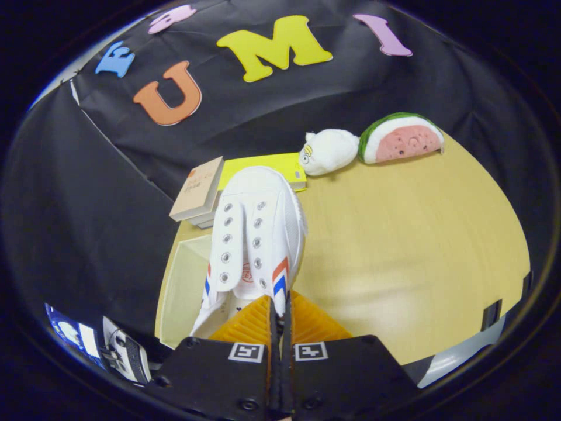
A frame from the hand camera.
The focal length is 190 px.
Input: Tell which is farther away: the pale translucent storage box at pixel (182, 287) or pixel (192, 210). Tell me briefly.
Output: pixel (192, 210)
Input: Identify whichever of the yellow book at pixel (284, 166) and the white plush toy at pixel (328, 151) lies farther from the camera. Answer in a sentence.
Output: The yellow book is farther.
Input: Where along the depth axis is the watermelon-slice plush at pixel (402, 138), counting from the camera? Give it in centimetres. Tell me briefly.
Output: Close to 39 centimeters.
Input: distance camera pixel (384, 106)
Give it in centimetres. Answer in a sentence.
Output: It's roughly 57 centimeters from the lens.
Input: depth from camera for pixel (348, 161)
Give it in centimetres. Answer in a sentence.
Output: The depth is 50 centimeters.
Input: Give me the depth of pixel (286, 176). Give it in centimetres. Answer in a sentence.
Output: I'd say 55 centimeters.
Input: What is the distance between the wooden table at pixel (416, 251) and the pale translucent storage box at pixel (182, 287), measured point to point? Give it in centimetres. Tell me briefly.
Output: Somewhere around 51 centimeters.
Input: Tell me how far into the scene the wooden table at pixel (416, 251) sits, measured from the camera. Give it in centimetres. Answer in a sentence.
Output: I'd say 30 centimeters.
